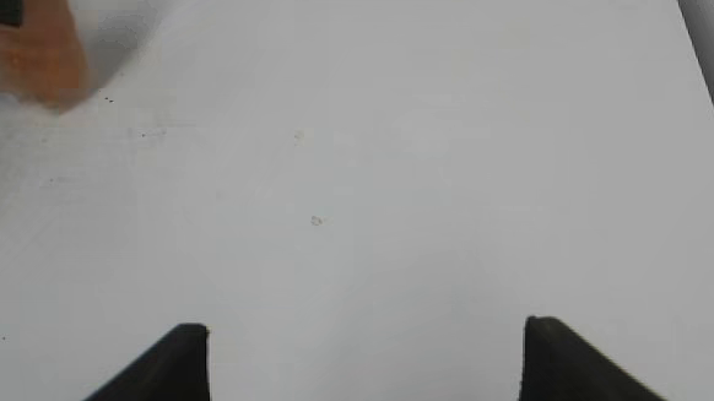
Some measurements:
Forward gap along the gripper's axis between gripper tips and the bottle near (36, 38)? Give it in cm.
35.4
